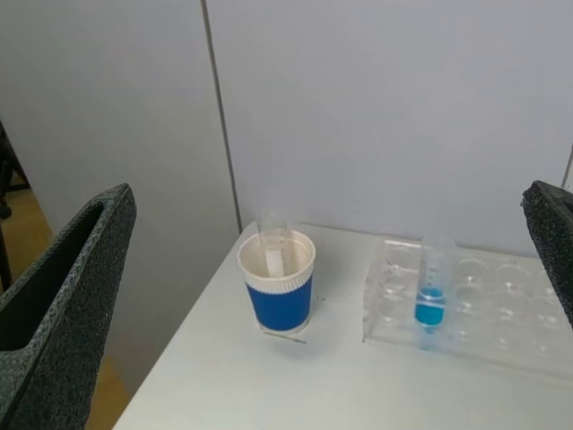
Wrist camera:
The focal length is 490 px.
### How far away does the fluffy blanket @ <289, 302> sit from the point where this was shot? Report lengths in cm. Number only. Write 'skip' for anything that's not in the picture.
skip

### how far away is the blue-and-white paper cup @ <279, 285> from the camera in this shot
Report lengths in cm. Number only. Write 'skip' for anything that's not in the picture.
49.3

